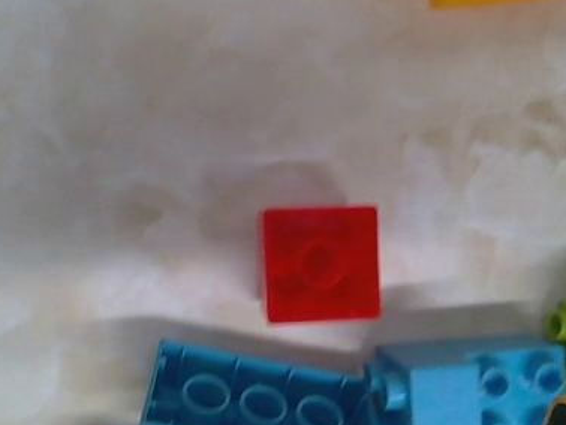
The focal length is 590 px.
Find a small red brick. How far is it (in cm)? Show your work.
Location: (321, 264)
Opposite edges: (262, 267), (379, 262)
Apparent size = sqrt((379 - 262)^2 + (267 - 262)^2) = 117 px
Actual size ≈ 3.2 cm
Depth = focal length * actual size / apparent size = 590 * 3.2 / 117 = 16.1 cm
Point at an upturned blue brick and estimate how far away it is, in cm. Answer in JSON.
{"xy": [270, 419], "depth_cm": 16.1}
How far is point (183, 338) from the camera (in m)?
0.182
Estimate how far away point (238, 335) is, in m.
0.183
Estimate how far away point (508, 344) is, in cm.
17.7
